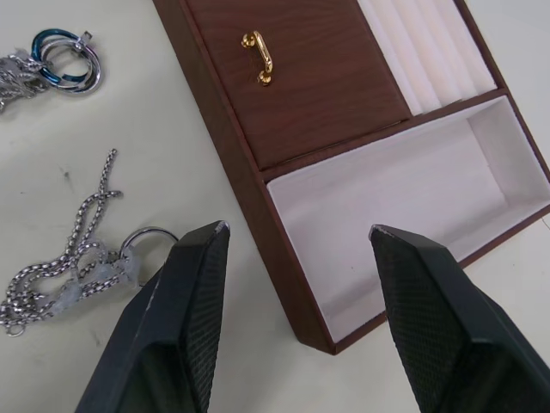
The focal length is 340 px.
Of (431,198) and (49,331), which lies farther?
(431,198)

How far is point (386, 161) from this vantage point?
0.568 ft

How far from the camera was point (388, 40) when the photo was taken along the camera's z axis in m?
0.185

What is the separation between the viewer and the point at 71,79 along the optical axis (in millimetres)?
127

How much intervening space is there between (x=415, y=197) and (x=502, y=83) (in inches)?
3.97

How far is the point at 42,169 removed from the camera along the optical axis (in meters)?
0.118

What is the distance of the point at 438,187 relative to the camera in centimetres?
18.6

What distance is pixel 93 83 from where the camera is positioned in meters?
0.130

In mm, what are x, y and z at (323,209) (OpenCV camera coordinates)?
(22, 2, 153)

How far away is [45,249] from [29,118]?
4.8cm

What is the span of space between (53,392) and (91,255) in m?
0.044

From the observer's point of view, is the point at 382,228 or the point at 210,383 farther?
the point at 382,228

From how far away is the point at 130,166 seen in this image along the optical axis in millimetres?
129

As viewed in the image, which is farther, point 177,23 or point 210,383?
point 177,23

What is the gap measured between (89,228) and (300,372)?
0.096m

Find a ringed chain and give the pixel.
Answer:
[81, 268]

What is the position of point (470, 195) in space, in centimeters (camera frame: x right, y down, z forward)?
(11.4, -0.5, 19.5)

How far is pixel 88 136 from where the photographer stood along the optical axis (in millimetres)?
126
